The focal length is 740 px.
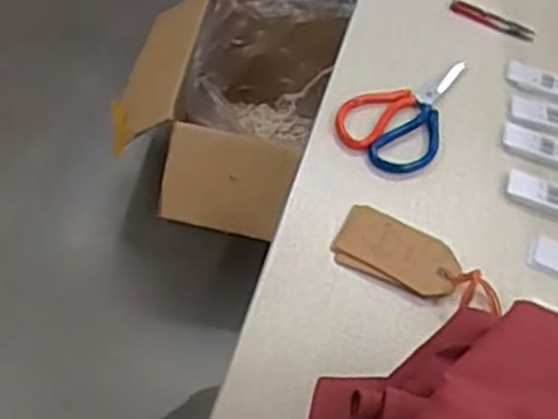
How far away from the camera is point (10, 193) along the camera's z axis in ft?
5.138

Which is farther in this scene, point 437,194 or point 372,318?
point 437,194

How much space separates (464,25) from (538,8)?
0.306ft

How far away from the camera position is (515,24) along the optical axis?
2.907ft

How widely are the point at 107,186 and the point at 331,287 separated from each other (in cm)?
93.2

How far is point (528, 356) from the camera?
17.19 inches

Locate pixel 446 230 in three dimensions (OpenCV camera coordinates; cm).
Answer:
(14.9, 1.8, 69.3)

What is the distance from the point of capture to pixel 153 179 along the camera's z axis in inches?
56.01

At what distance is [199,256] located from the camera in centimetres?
153.6

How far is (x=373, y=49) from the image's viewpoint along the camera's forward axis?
814 millimetres

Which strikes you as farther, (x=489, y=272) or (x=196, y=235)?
(x=196, y=235)

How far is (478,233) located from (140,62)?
909mm

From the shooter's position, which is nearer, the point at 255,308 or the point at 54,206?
the point at 255,308

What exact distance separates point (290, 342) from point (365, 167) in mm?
200

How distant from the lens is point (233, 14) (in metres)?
1.498

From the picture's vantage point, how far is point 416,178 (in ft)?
2.386

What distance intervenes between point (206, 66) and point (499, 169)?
30.96 inches

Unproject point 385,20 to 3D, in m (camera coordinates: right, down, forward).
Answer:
(0.120, -0.215, 0.852)

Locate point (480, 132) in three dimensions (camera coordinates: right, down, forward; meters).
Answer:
(0.200, -0.078, 0.769)

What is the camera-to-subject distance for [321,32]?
1.504 m

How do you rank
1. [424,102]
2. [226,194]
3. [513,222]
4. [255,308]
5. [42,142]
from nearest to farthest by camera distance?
[255,308]
[513,222]
[424,102]
[226,194]
[42,142]

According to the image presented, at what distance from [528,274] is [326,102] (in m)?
0.250

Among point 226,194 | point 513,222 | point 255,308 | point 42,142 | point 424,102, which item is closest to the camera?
point 255,308
